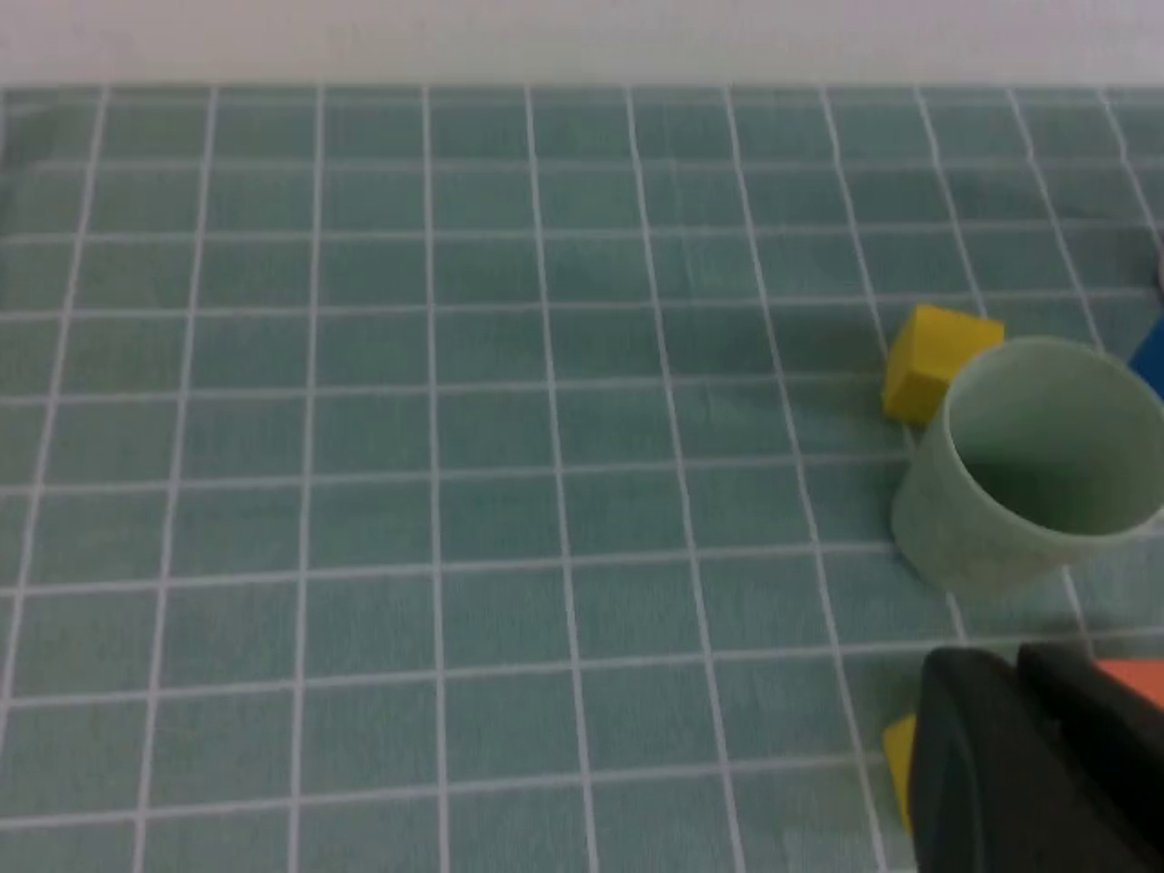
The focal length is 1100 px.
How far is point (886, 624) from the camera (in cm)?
42.0
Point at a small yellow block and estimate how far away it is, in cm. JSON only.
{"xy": [939, 341], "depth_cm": 44.5}
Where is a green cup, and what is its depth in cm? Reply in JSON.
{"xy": [1037, 471], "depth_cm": 43.0}
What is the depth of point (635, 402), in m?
0.462
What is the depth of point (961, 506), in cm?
36.7
